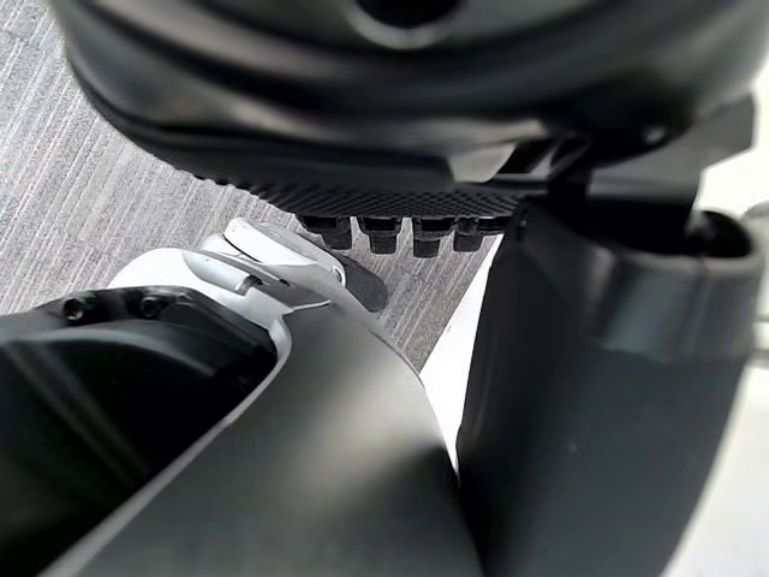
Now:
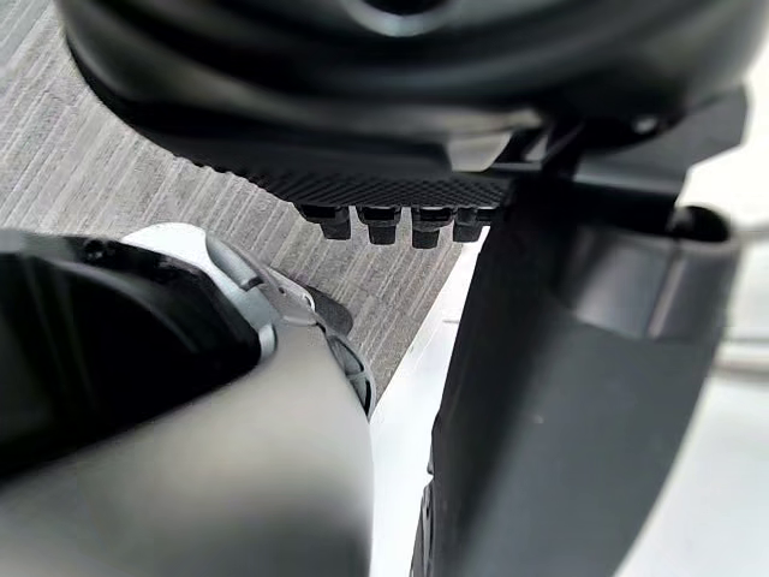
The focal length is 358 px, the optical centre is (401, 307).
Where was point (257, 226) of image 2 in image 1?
hidden
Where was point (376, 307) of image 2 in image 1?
[412, 284]
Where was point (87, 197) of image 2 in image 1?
[137, 183]
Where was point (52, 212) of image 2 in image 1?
[107, 197]
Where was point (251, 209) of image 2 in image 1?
hidden
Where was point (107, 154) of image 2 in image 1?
hidden
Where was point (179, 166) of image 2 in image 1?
hidden
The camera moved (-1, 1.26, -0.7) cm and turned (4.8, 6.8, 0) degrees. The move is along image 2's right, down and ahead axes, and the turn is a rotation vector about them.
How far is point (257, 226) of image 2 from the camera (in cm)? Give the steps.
Same point in image 1: hidden, so can't triangulate
Depth ~ 56.0 cm
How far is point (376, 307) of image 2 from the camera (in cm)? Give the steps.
Same point in image 1: (412, 284)
Lens distortion: small
With the camera's turn undone = (412, 284) rotated by (-4.8, -6.8, 0) degrees = (369, 314)
Disparity in x = 369 - 376 = -7 px, too small to triangulate
Depth ~ 61.1 cm
